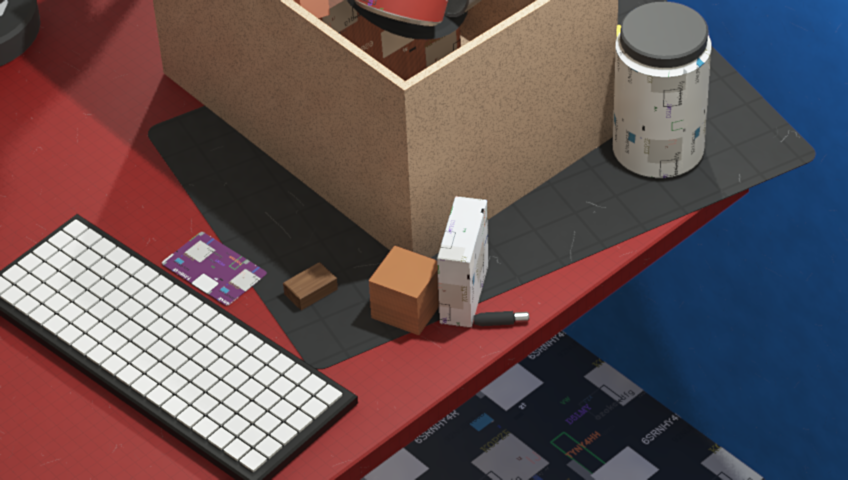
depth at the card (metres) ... 2.20
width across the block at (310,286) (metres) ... 0.03
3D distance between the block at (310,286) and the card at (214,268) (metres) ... 0.10
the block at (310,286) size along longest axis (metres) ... 0.04
